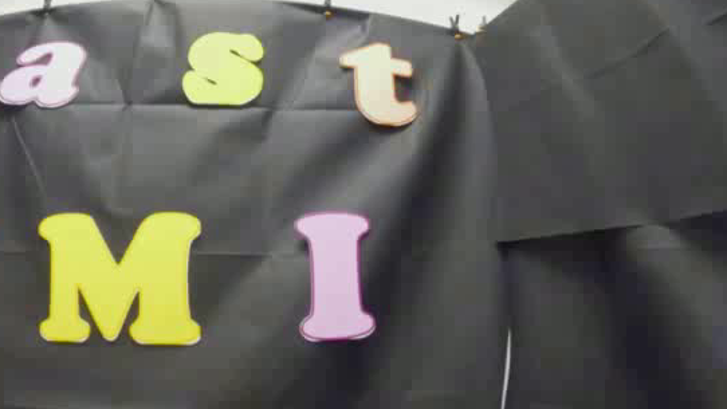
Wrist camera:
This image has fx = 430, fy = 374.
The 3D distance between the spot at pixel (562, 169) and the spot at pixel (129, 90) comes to 1014 mm.
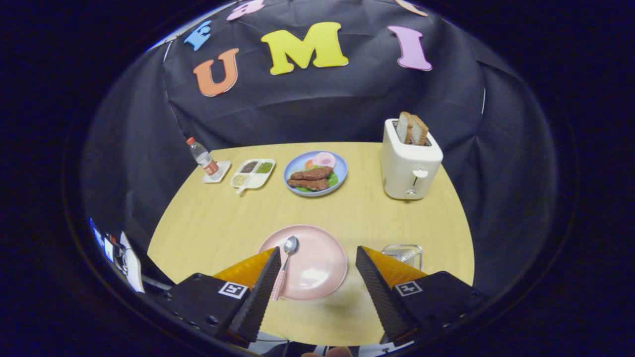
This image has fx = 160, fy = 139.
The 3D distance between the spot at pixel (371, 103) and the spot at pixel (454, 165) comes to 625 mm.
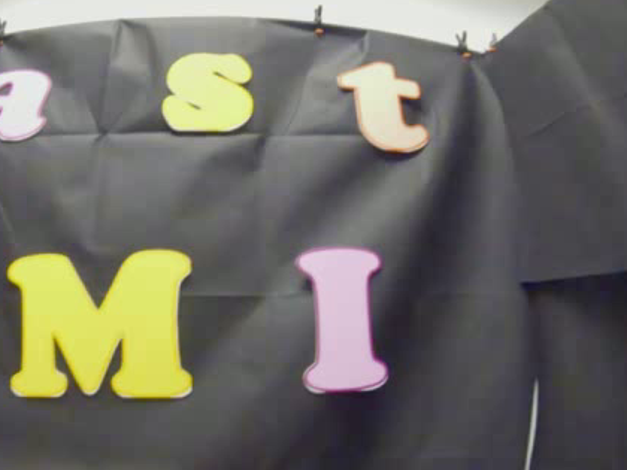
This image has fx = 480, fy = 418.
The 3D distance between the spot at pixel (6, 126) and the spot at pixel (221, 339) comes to 766 mm.
